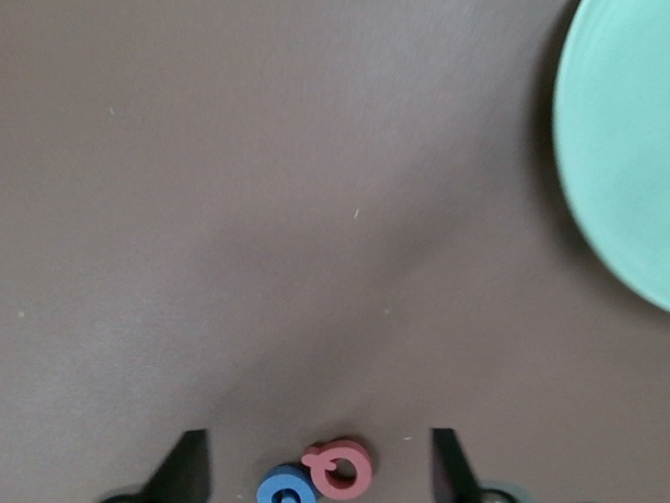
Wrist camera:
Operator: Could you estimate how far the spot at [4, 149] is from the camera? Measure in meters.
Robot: Depth: 0.251 meters.
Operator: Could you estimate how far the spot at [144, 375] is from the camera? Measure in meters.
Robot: Depth: 0.266 meters.
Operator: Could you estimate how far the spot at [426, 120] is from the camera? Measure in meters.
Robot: Depth: 0.233 meters.
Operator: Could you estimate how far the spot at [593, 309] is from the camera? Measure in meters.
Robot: Depth: 0.241 meters.
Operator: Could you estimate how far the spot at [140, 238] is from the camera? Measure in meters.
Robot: Depth: 0.253 meters.
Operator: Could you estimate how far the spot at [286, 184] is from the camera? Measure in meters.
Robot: Depth: 0.243 meters.
